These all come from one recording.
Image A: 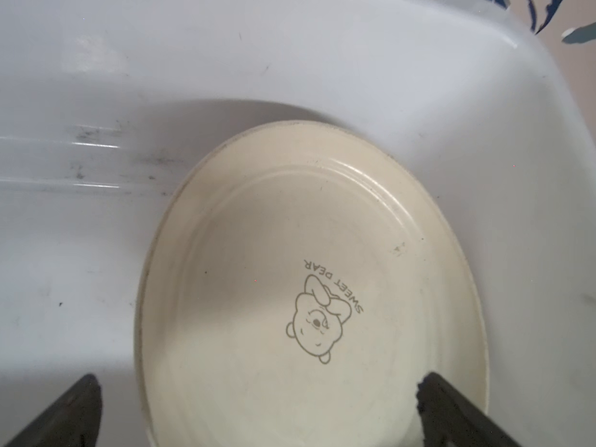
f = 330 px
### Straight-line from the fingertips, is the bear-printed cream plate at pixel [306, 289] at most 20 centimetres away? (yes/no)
Yes

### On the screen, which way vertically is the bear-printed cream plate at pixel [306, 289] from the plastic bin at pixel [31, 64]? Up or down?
Down

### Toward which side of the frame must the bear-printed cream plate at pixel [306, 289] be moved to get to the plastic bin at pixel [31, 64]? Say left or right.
Left

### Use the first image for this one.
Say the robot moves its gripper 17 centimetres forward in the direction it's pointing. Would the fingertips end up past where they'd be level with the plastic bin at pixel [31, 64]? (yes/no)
Yes

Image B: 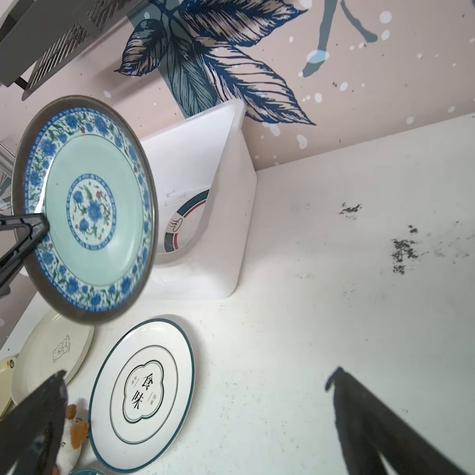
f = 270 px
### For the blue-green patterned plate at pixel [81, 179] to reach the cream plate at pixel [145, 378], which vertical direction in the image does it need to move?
Down

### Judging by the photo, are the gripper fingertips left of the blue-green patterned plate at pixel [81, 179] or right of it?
Right

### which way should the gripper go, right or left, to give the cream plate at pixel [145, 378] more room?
Right

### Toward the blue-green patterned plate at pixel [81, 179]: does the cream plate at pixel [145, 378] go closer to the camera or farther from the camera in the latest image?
Closer

